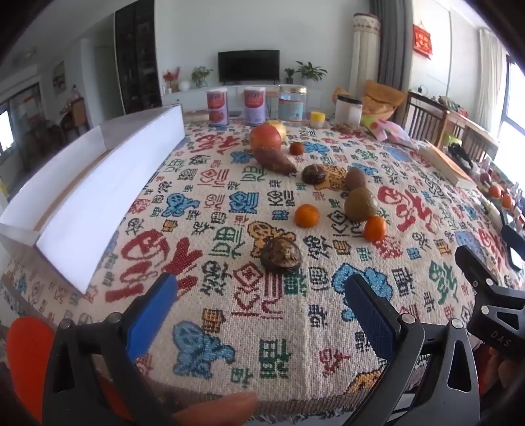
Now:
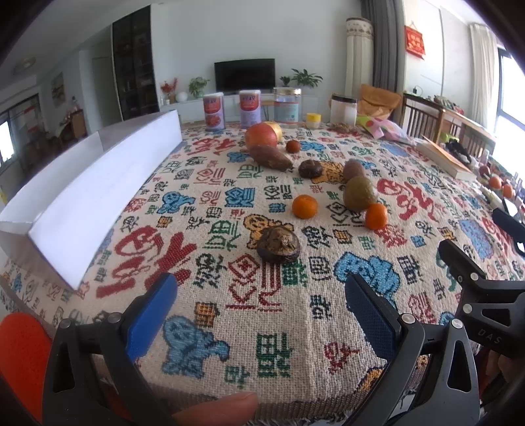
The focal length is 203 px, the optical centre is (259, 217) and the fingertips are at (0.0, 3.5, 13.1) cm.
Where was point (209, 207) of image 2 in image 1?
[214, 212]
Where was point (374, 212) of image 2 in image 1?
[373, 225]
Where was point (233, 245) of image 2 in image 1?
[238, 253]
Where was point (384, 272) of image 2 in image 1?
[378, 284]
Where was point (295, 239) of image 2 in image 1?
[297, 250]
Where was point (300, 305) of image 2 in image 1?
[299, 314]
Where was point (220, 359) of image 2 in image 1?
[227, 362]
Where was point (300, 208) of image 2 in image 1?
[302, 218]
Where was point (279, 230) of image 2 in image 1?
[282, 242]
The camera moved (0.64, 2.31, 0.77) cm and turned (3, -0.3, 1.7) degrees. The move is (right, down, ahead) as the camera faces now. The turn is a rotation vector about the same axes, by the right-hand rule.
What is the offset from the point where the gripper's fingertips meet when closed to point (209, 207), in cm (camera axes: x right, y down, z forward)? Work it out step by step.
Match in image 1: (214, 212)
Lens distortion: small
Corrected for the turn = (214, 212) rotated by (-3, 0.3, -1.7) degrees = (215, 224)
Parallax in y = 224 - 207 = 17 px
Pixels from centre = 224 - 217 = 7 px
Depth = (focal length * move down - pixels from centre * move ahead) / parallax = (203 * 2.31 - 7 * 0.77) / 17 = (468.93 - 5.39) / 17 = 463.54 / 17 = 27.3 cm
Right of the camera ~ -6.9 cm
Down from the camera ~ -1.3 cm
From the fingertips = (right, down, depth) - fingertips = (-6.9, -1.3, 27.3) - (0.0, 3.5, 13.1) = (-6.9, -4.8, 14.2) cm
Between the fingers? no
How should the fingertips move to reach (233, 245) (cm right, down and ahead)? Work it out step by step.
Match in image 1: (238, 253)
Lens distortion: small
Corrected for the turn = (238, 253) rotated by (-3, 0.3, -1.7) degrees = (240, 265)
Parallax in y = 265 - 245 = 20 px
Pixels from centre = 265 - 217 = 48 px
Depth = (focal length * move down - pixels from centre * move ahead) / parallax = (203 * 2.31 - 48 * 0.77) / 20 = (468.93 - 36.96) / 20 = 431.97 / 20 = 21.6 cm
Right of the camera = (x - centre x) * depth / focal length = (233 - 259) * 21.6 / 203 = -2.8 cm
Down from the camera = (y - centre y) * depth / focal length = (245 - 217) * 21.6 / 203 = 3.0 cm
From the fingertips = (right, down, depth) - fingertips = (-2.8, 3.0, 21.6) - (0.0, 3.5, 13.1) = (-2.8, -0.5, 8.5) cm
Between the fingers? no
